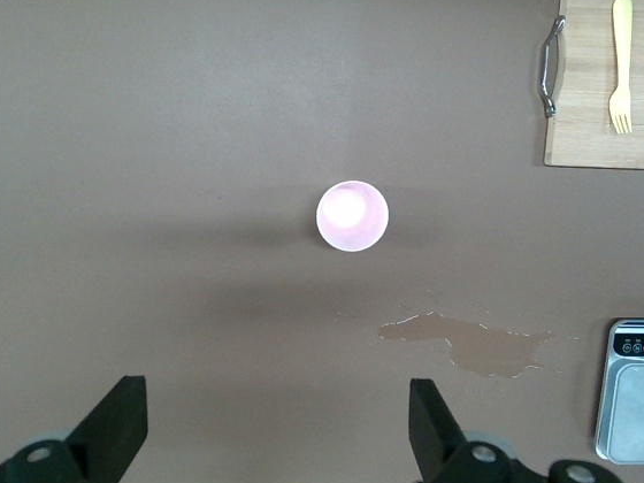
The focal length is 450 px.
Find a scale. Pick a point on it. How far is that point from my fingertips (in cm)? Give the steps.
Where the fingertips would meet: pixel (280, 388), depth ≈ 16.4 cm
Scale: pixel (635, 407), depth ≈ 58.5 cm
Ahead = object depth − fingertip depth = 58.5 − 16.4 = 42.1 cm
Right of the fingertips ≈ 44.3 cm
Down from the fingertips ≈ 18.6 cm
Straight-line distance = √(ahead² + right² + down²) = √(42.1² + 44.3² + 18.6²) = 63.9 cm
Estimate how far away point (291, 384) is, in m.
0.585
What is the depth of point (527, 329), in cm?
59.4
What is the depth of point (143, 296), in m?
0.555
